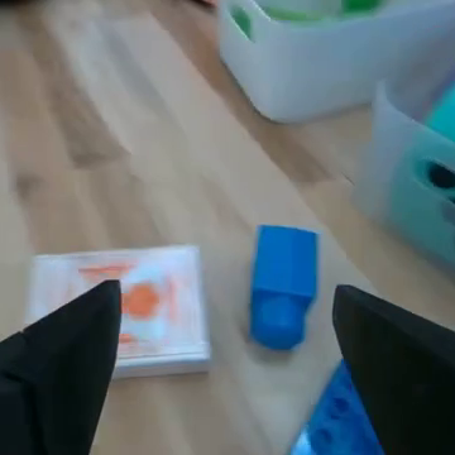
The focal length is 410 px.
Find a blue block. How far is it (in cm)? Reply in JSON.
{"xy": [286, 260], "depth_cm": 21.1}
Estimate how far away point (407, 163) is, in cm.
22.1
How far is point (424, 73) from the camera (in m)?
0.319
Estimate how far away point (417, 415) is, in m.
0.073
